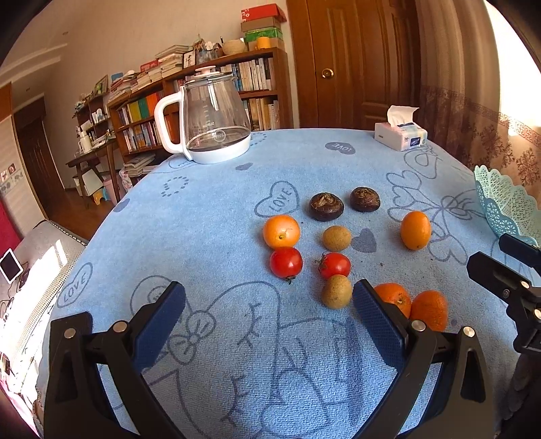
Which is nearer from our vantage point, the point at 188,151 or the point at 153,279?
the point at 153,279

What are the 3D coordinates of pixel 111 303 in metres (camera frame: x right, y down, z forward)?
(-0.167, 0.086, 0.163)

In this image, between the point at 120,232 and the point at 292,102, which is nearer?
the point at 120,232

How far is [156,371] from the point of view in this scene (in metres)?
0.11

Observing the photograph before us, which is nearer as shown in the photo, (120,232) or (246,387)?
(246,387)

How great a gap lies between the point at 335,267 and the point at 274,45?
4.068ft

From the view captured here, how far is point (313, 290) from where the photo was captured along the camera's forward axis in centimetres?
17.3

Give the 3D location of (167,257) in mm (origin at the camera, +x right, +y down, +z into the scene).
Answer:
(-115, 39, 216)

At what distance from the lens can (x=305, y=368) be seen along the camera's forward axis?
0.386 feet

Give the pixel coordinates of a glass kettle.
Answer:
(209, 119)

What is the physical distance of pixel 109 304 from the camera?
0.16 metres

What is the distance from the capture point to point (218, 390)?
4.24 inches

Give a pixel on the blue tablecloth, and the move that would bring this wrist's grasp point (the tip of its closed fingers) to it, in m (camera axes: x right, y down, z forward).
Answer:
[216,215], offset (-0.067, -0.044, 0.135)

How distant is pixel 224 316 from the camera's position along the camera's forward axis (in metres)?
0.16

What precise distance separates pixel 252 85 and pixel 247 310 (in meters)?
1.27

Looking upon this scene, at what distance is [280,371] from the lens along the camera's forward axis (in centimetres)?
11.8

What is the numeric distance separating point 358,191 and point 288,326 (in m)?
0.19

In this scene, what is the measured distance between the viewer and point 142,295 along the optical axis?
0.571ft
